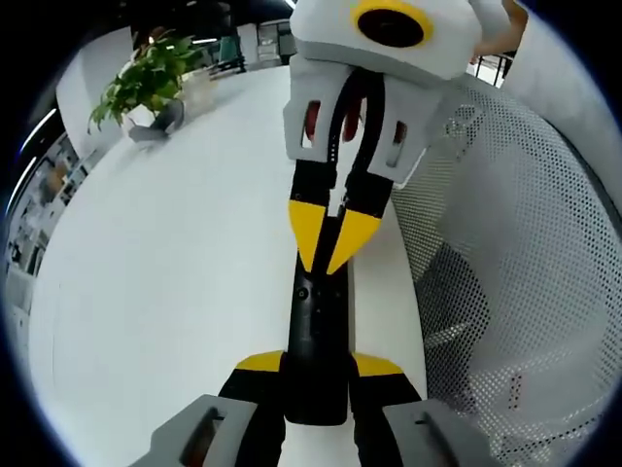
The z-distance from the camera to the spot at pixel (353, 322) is 13.7 centimeters.
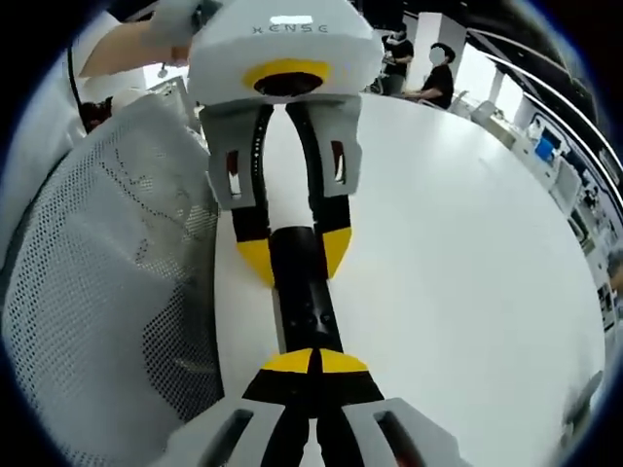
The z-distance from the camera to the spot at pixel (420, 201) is 23.2 centimeters.
